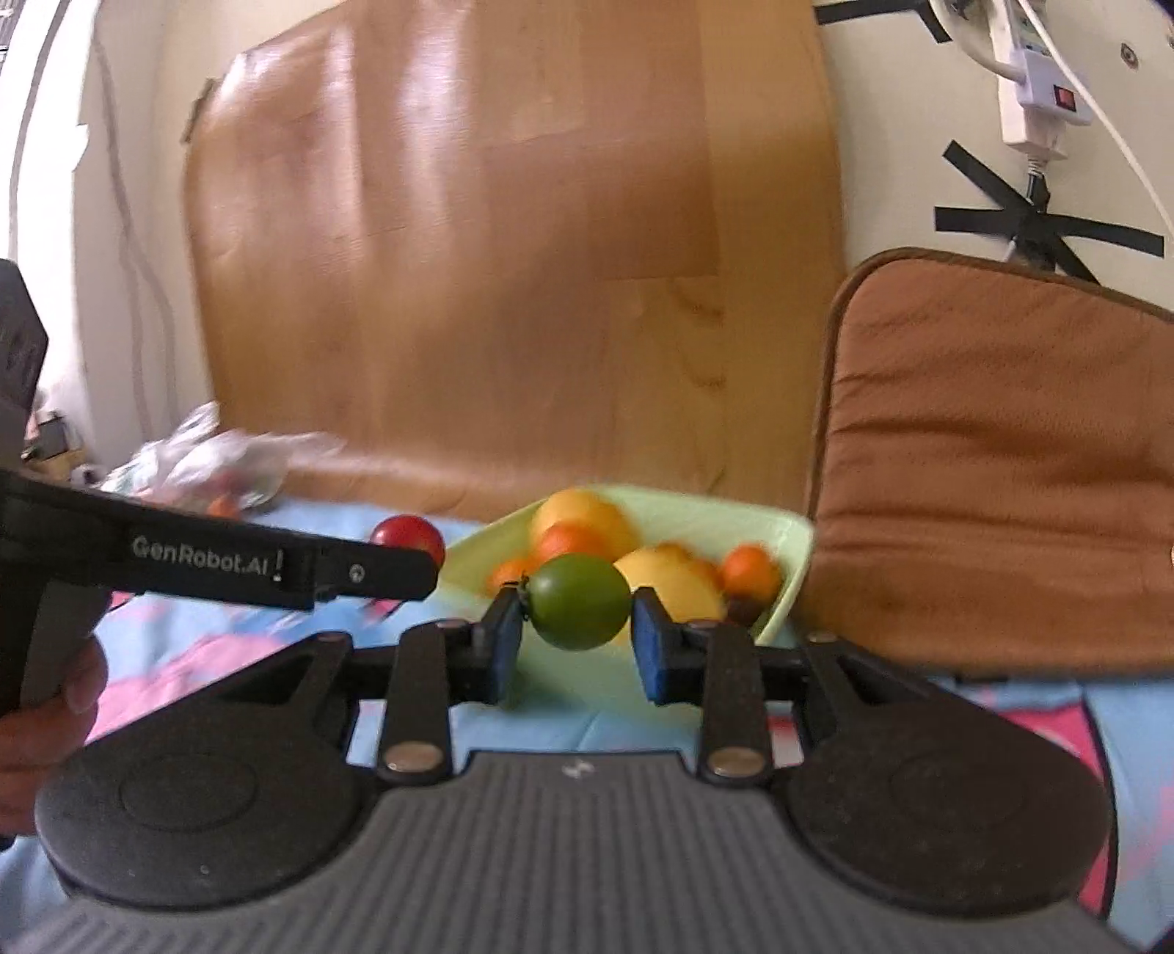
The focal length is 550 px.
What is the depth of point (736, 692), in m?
0.075
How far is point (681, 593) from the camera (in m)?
0.223
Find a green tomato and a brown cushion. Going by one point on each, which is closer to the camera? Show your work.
Green tomato: pixel (580, 601), depth ≈ 14.1 cm
Brown cushion: pixel (992, 492), depth ≈ 31.4 cm
Comparison: 14.1 < 31.4
Closer to the camera: green tomato
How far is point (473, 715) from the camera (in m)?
0.229
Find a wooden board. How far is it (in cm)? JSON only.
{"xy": [523, 249], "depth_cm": 40.1}
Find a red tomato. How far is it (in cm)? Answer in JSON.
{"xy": [409, 531], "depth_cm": 19.6}
